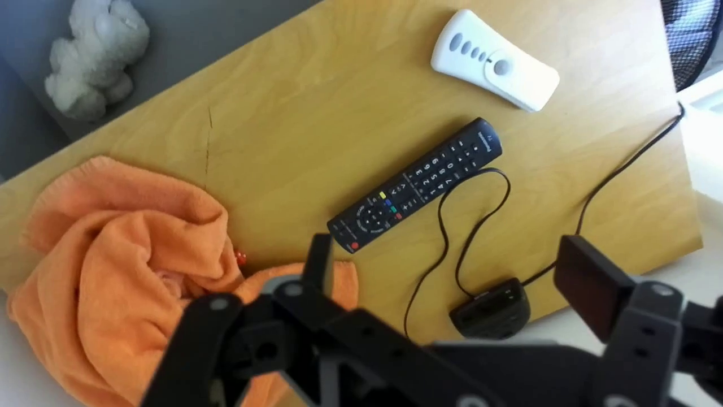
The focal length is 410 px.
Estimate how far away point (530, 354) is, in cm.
9.2
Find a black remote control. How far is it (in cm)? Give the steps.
Location: (415, 185)
Edges: (404, 169), (427, 203)
Size in the image = sqrt((427 - 404)^2 + (203 - 169)^2) = 41 px
Real size: about 4.8 cm
Depth = focal length * real size / size in the image = 410 * 4.8 / 41 = 48.0 cm
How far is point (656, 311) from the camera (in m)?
0.105
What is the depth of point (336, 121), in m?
0.449
